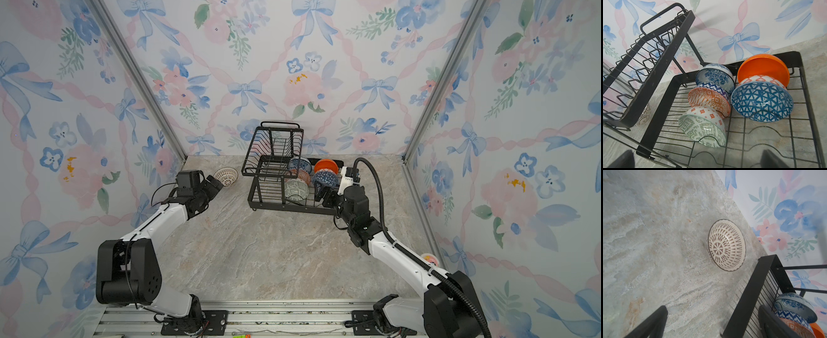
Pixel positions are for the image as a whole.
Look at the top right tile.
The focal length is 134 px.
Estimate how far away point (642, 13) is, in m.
0.480
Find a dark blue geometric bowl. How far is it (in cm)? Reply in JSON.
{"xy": [762, 101], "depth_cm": 32.7}
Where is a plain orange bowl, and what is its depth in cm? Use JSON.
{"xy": [762, 67], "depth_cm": 32.6}
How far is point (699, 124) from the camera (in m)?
0.365
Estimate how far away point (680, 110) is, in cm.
49.8
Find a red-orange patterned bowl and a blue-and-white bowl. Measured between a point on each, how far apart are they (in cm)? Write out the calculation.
Red-orange patterned bowl: pixel (708, 99), depth ≈ 33.1 cm
Blue-and-white bowl: pixel (714, 76), depth ≈ 38.9 cm
Offset across the image ≈ 6.0 cm
Depth offset = 38.9 − 33.1 = 5.8 cm
Distance = √(offset across the image² + depth offset²) = √(6.0² + 5.8²) = 8.3 cm
